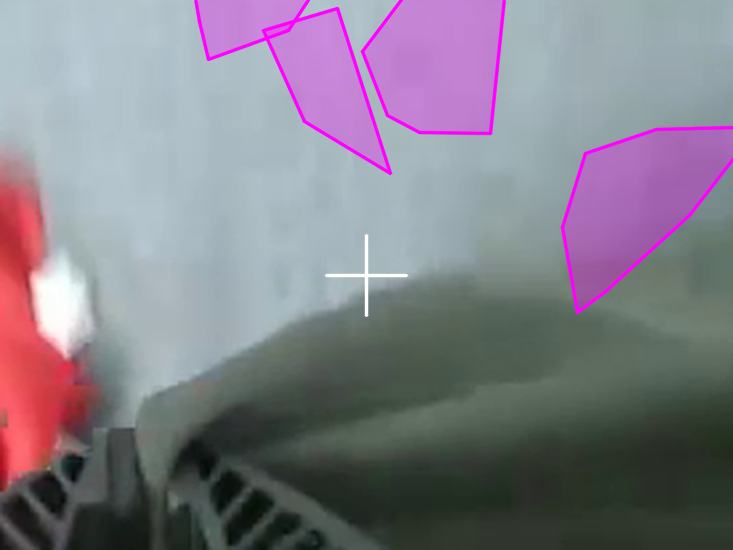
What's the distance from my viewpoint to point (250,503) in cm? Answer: 11.8 centimetres.
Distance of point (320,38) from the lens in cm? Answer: 40.2 centimetres.
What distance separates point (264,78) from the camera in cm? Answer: 39.8 centimetres.
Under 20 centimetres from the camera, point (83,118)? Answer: No.
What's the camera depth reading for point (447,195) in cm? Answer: 37.9 centimetres.
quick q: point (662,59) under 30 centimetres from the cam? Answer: No.
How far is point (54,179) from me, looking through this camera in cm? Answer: 38.9 centimetres.
